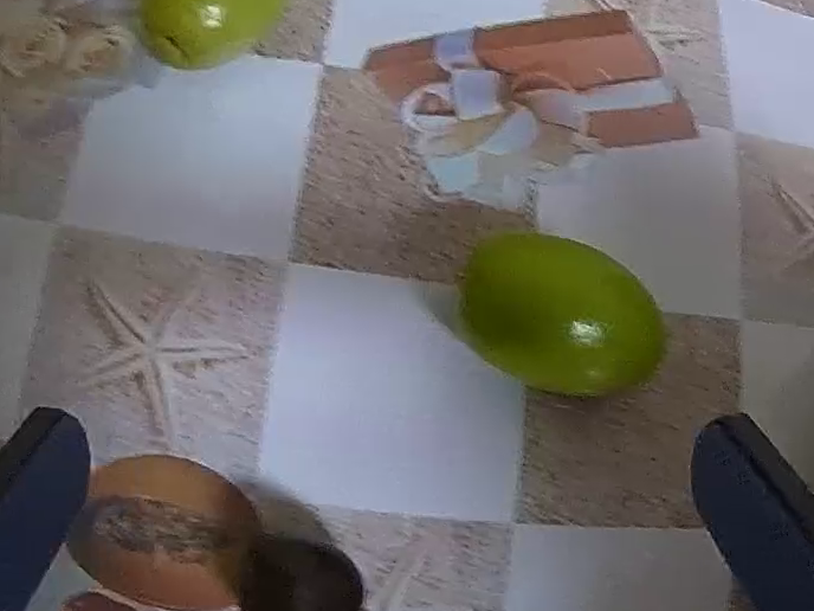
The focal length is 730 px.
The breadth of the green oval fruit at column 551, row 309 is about 36 millimeters.
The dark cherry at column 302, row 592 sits 144 millimeters from the camera.
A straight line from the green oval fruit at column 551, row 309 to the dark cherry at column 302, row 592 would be 85 millimeters long.
